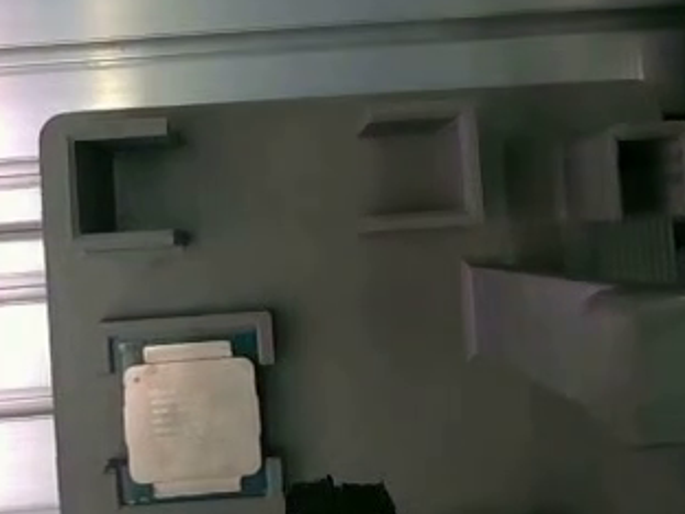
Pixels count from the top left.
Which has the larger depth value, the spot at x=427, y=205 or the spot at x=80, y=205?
The spot at x=427, y=205
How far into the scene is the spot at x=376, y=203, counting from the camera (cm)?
30.0 centimeters
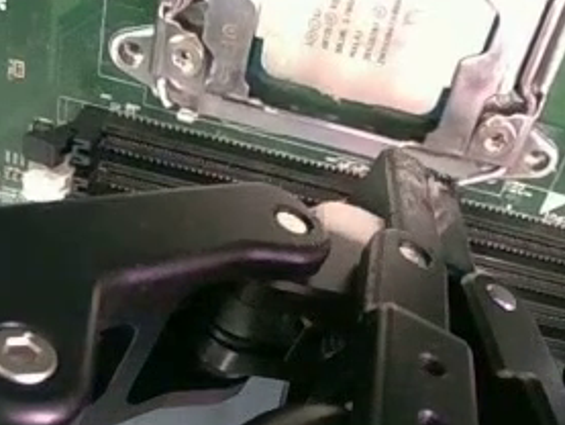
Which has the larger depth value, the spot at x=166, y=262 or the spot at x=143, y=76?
The spot at x=143, y=76
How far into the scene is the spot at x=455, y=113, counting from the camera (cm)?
17.3 centimeters
